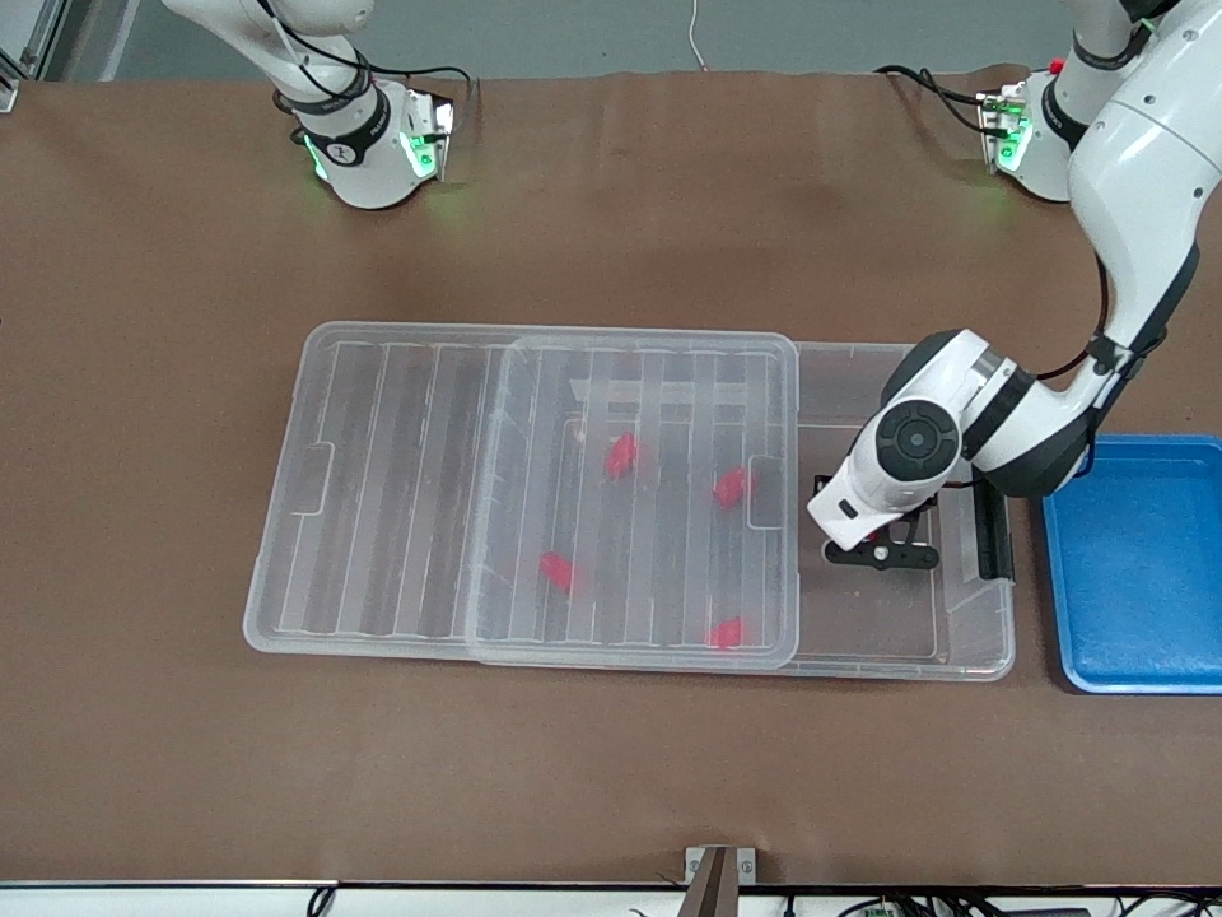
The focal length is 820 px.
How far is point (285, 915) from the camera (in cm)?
96.7
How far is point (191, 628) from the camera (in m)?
1.08
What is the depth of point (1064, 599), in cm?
104.8
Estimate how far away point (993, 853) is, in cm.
96.7
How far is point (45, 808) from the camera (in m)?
1.00
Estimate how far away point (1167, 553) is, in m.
1.09
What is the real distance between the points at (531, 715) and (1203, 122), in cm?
93.0
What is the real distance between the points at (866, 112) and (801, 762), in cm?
101.8
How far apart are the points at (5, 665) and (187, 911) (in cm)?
40.4
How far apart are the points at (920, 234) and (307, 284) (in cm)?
94.9
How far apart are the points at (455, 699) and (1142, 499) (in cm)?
94.7
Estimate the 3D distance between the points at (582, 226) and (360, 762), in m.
0.82
